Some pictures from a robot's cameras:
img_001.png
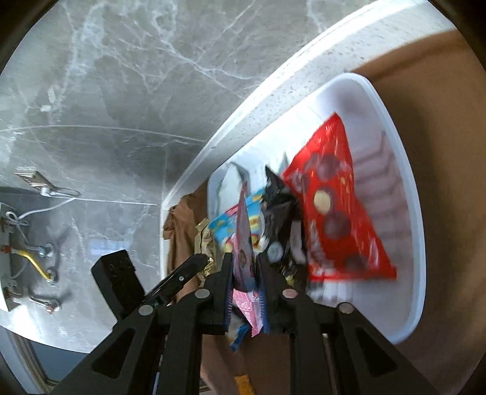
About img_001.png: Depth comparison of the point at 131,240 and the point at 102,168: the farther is the point at 131,240.
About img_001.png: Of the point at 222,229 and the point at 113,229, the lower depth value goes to the point at 222,229.
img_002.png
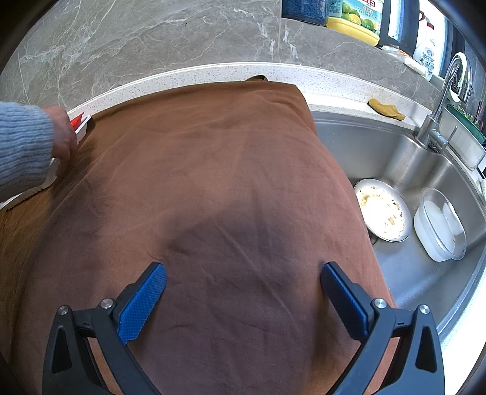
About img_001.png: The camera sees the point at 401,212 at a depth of 10 cm.
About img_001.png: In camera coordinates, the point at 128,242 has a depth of 56 cm.
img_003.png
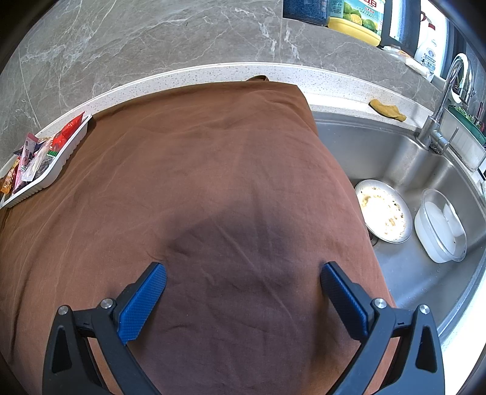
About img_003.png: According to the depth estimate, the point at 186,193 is 16 cm from the camera.
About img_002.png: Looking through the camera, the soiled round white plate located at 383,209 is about 42 cm away.
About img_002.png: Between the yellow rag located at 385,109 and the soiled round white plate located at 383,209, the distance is 28 cm.
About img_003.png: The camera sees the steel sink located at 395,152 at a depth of 39 cm.
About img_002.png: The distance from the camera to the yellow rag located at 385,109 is 33 cm.
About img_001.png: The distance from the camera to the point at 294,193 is 16 cm.
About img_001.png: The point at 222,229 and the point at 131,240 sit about 53 cm from each other.
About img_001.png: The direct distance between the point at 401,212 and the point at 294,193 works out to 10 cm.
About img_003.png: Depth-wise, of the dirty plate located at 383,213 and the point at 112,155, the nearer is the point at 112,155.
